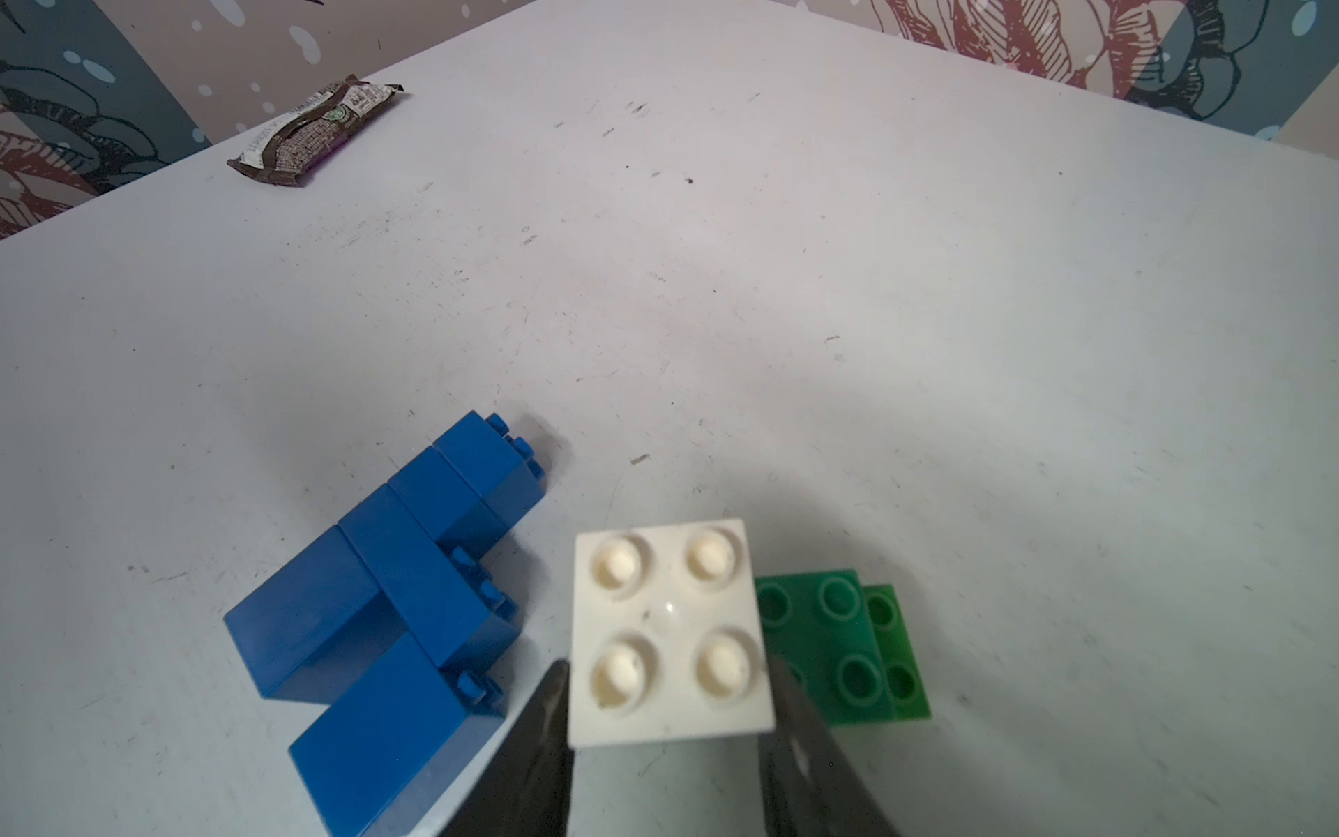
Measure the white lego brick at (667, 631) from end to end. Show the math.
Real size ≈ 3.1 cm
Endpoints: (572, 640), (759, 624)
Size in the image = √((759 - 572)² + (640 - 624)²) = 188 px
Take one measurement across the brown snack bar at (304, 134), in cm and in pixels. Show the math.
Real size ≈ 11.0 cm
Endpoints: (254, 179), (364, 81)
Size in the image = √((364 - 254)² + (179 - 81)²) = 147 px
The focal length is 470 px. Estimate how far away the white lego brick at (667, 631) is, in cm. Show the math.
Distance = focal length × real size / size in the image = 470 × 3.1 / 188 = 7.8 cm
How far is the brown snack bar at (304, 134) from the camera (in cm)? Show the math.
Distance = focal length × real size / size in the image = 470 × 11.0 / 147 = 35.2 cm
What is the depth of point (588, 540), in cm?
8.6
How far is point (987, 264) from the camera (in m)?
0.255
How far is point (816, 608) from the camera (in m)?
0.119
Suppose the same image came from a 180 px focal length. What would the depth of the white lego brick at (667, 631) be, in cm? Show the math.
Distance = focal length × real size / size in the image = 180 × 3.1 / 188 = 3.0 cm
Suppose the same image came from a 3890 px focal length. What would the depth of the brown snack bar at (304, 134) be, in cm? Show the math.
Distance = focal length × real size / size in the image = 3890 × 11.0 / 147 = 291.1 cm
